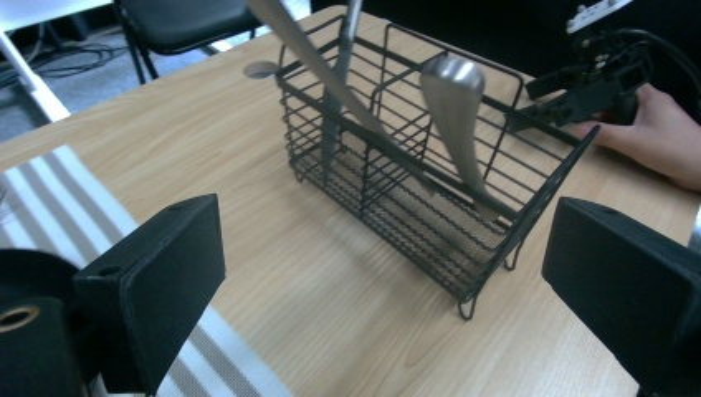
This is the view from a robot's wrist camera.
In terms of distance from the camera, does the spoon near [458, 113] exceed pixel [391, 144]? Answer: No
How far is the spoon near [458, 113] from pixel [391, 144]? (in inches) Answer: Straight line: 4.2 in.
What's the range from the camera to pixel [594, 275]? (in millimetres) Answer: Somewhere near 78 mm.
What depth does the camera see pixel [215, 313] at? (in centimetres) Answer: Estimated at 27.1 cm.
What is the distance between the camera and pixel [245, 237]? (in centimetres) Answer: Maybe 31.8 cm.
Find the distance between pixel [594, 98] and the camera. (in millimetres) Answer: Depth: 348 mm.
